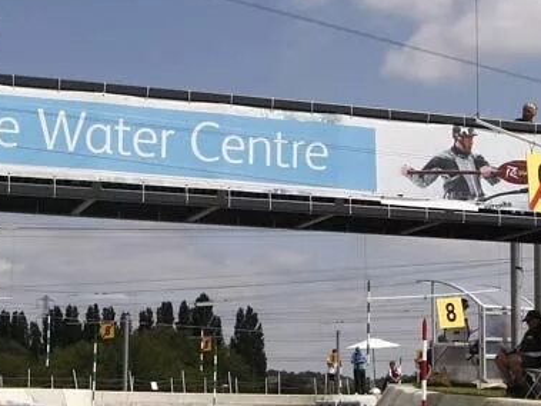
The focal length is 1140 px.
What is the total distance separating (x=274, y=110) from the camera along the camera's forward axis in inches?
732

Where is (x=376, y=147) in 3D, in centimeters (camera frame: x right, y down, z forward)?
(174, -90, 1908)

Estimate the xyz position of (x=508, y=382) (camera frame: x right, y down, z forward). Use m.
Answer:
(3.75, 2.83, 18.09)

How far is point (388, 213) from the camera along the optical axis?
18810 millimetres

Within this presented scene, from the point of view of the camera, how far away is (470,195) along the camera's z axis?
19.4 metres

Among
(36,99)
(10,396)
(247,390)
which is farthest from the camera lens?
(247,390)

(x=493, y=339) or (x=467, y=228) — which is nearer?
(x=467, y=228)

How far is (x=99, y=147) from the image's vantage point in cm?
1738

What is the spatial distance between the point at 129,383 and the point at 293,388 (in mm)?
9262

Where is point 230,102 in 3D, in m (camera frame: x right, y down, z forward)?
(-0.65, -1.61, 18.38)

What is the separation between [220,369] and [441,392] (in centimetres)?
5617

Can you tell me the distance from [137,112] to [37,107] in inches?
61.1

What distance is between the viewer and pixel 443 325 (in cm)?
2710

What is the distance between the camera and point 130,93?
17.8m

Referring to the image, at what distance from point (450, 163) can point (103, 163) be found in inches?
235

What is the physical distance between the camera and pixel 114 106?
57.9 feet

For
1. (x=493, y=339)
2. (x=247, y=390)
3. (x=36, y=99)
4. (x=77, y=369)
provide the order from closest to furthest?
(x=36, y=99)
(x=493, y=339)
(x=247, y=390)
(x=77, y=369)

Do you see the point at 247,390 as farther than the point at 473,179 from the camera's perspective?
Yes

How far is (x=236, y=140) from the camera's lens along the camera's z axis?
18.3 metres

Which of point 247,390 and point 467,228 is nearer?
point 467,228

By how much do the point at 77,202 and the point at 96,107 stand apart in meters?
1.49

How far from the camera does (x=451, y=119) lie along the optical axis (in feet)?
64.5

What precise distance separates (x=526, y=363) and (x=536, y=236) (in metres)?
3.73
